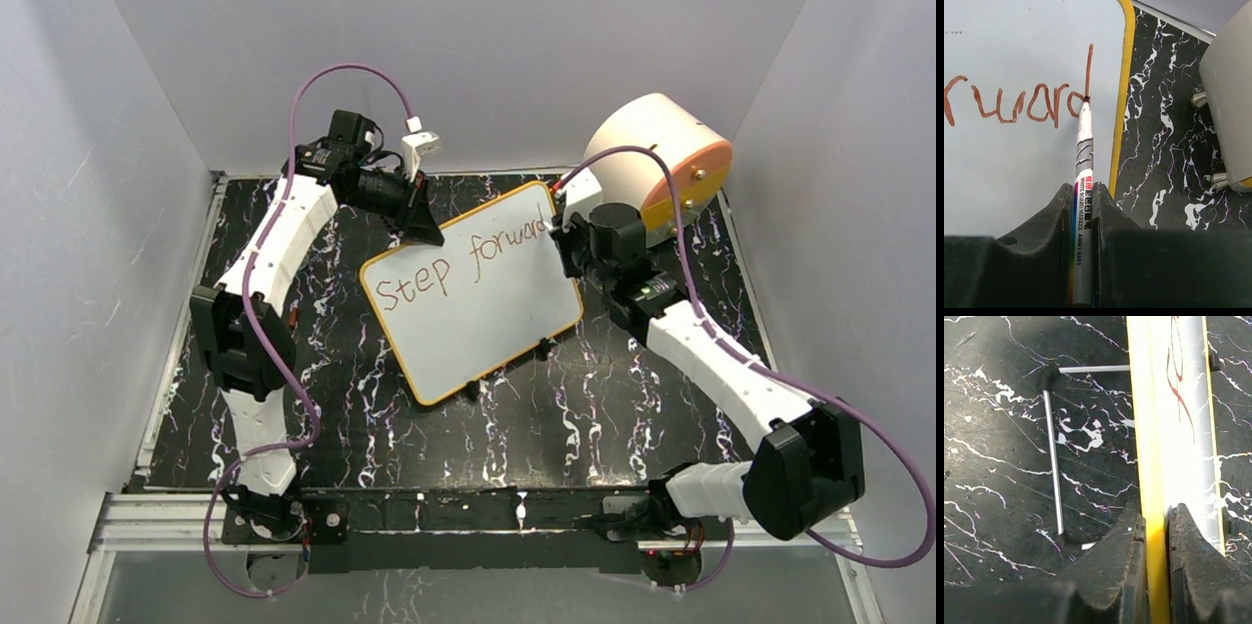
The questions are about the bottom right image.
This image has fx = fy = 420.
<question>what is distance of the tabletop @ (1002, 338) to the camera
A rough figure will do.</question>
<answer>About 35 cm.</answer>
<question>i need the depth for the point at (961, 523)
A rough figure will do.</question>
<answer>About 34 cm.</answer>
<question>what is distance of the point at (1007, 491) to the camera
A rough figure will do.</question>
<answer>About 35 cm.</answer>
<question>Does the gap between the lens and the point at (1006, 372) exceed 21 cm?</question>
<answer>Yep.</answer>
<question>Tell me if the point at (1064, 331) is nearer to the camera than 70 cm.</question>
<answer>Yep.</answer>
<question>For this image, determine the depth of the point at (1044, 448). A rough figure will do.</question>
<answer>About 36 cm.</answer>
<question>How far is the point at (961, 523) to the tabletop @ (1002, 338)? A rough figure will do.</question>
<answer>About 15 cm.</answer>
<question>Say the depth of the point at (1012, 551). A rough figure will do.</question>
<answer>About 35 cm.</answer>
